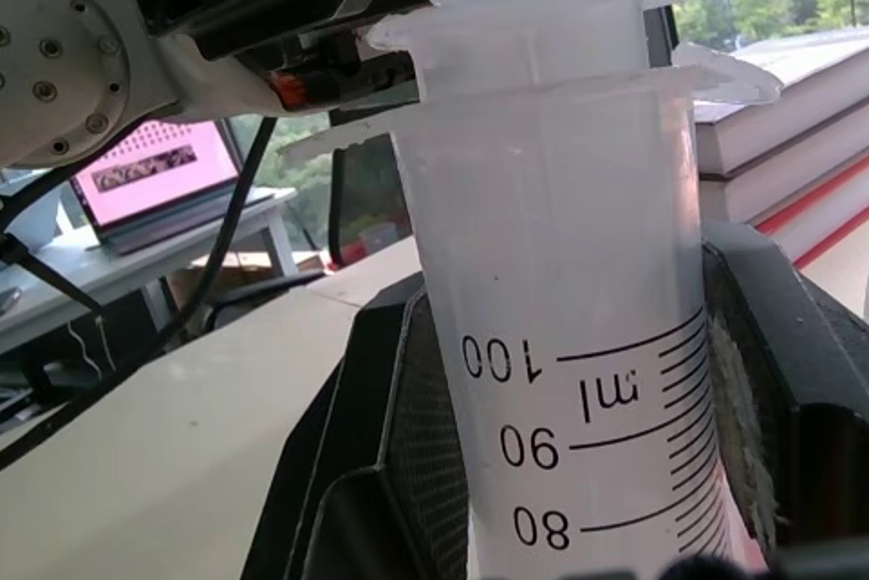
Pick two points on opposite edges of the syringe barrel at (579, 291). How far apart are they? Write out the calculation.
Real size ≈ 3.2 cm
Endpoints: (430, 301), (702, 283)
Size in the image = √((702 - 430)² + (301 - 283)²) = 273 px
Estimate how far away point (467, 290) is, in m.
0.079
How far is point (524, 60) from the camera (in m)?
0.074
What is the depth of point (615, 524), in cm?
8.3
